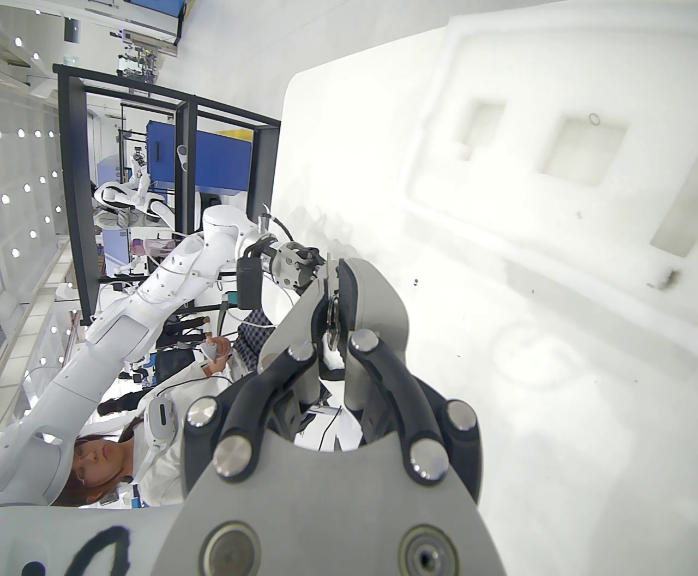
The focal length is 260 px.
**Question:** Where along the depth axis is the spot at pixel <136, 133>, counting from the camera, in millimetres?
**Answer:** 3420mm.

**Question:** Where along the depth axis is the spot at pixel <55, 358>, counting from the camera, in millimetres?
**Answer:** 3057mm.

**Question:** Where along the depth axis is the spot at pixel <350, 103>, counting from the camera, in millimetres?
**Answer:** 426mm.

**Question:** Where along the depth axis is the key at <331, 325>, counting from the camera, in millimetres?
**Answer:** 119mm.

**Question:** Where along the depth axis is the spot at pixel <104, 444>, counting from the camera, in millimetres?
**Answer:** 679mm.

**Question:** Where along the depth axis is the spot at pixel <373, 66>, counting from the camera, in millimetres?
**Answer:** 381mm.

